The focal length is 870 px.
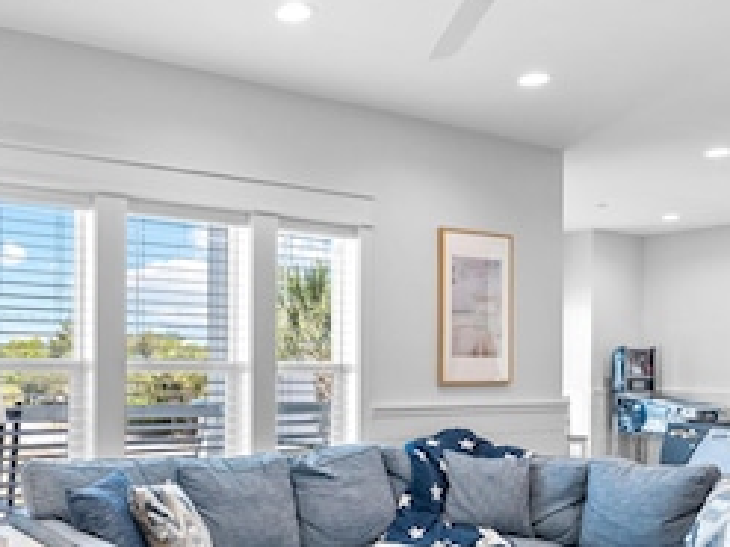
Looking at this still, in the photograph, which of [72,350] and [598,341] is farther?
[598,341]

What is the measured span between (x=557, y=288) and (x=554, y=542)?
2.34m

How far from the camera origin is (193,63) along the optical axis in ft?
14.0

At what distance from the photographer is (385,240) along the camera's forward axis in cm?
521

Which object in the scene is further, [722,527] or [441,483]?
[441,483]

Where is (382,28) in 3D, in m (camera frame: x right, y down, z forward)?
(0.04, -1.04, 3.99)

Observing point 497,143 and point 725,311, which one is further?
point 725,311

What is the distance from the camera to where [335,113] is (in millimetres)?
5019

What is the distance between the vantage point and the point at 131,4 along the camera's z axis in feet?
11.7

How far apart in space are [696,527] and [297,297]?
2.21 meters

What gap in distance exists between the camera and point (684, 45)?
4.42 meters

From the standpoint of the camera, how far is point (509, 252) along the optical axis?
5.89 meters

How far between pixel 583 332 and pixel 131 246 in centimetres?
659

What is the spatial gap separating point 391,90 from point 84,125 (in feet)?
5.64

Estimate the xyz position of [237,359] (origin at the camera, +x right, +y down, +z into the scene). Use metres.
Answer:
(-0.67, 0.45, 4.46)

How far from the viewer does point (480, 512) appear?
14.0 feet

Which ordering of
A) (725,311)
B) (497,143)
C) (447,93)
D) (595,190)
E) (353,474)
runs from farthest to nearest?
1. (725,311)
2. (595,190)
3. (497,143)
4. (447,93)
5. (353,474)

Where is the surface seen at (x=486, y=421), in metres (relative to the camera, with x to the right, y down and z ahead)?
(0.73, 0.95, 5.68)

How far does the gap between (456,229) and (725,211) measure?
170 inches

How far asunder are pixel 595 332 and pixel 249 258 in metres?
6.01

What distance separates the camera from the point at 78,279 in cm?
386

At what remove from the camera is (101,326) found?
386 cm

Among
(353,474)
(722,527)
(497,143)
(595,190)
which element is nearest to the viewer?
(722,527)
